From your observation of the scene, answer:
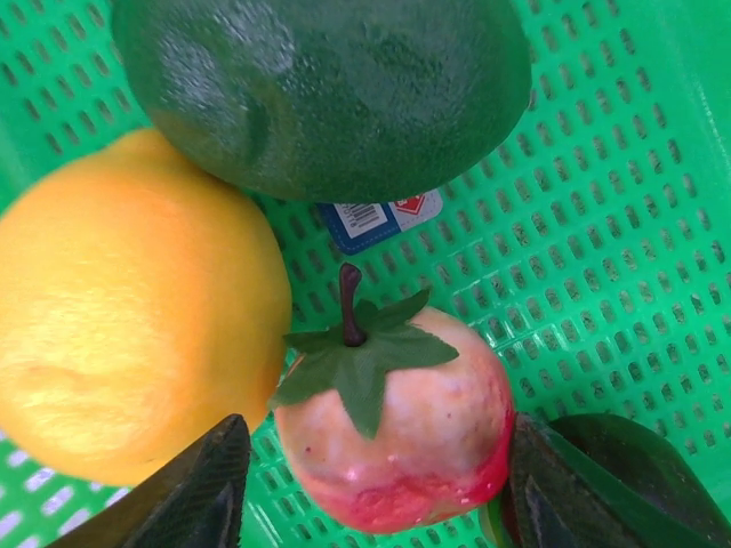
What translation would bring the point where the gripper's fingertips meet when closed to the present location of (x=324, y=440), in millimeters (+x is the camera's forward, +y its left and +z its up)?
(4, 12, -2)

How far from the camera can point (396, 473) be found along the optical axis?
0.097 meters

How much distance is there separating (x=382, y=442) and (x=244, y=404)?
1.32 inches

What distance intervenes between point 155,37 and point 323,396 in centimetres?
7.7

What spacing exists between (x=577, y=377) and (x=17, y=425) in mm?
152

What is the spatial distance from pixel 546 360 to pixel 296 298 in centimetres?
8.5

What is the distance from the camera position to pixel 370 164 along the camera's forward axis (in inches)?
3.33

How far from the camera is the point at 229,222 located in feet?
0.333

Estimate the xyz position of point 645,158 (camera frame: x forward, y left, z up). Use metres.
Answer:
(0.137, -0.085, 0.036)

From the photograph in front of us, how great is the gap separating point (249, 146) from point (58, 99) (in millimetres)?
92

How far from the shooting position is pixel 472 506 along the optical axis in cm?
10.5

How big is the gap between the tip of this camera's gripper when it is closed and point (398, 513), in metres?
0.021

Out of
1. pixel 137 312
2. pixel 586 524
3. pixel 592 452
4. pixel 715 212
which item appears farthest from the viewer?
pixel 715 212

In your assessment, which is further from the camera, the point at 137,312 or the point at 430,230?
the point at 430,230

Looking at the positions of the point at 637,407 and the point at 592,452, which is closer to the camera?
the point at 592,452

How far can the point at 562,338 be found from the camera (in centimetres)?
14.6

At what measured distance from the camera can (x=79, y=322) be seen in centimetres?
8.4

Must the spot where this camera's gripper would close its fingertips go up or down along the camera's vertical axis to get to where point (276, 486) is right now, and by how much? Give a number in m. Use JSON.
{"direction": "down", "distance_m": 0.040}

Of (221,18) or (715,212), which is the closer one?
(221,18)

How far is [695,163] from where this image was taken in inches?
5.39

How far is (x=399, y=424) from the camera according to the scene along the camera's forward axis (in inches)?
3.79

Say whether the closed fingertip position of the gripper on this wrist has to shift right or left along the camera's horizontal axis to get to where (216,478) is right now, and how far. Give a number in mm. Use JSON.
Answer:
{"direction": "left", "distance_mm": 28}

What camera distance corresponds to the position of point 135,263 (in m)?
0.086

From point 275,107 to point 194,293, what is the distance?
0.040m

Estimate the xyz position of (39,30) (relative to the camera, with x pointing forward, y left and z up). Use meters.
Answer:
(0.130, 0.097, 0.072)

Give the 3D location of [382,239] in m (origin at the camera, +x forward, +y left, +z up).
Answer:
(0.140, -0.004, 0.011)

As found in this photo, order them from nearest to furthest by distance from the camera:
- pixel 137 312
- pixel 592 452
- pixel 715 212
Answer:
1. pixel 137 312
2. pixel 592 452
3. pixel 715 212
